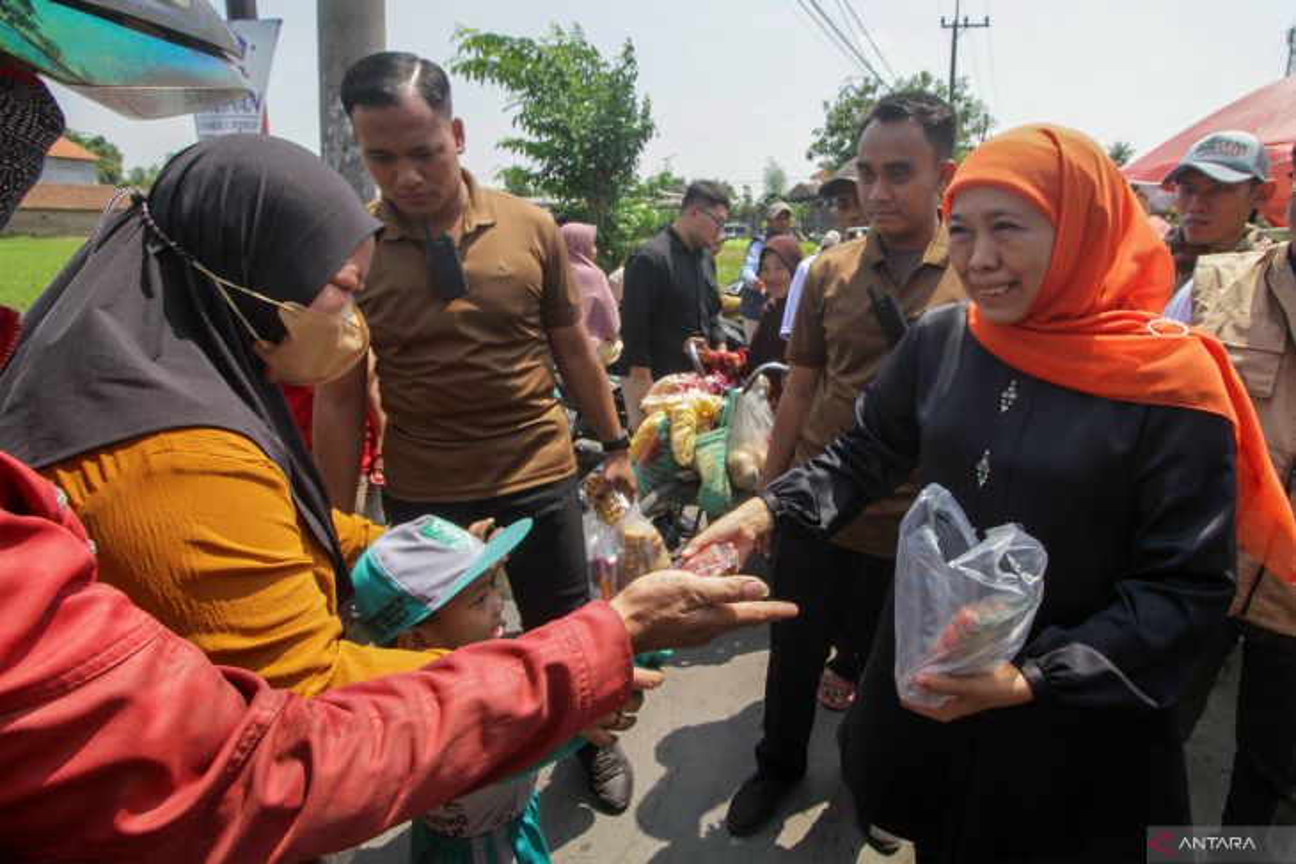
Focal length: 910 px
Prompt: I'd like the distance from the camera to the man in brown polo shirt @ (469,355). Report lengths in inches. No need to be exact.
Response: 72 in.

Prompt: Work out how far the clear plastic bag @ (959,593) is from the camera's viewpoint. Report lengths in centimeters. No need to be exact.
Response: 111 cm.

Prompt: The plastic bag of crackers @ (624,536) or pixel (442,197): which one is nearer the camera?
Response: The plastic bag of crackers @ (624,536).

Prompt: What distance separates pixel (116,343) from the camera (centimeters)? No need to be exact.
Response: 93 cm.

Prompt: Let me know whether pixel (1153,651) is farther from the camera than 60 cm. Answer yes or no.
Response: Yes.

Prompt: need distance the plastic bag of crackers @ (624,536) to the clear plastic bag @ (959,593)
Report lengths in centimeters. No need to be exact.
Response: 61 cm.

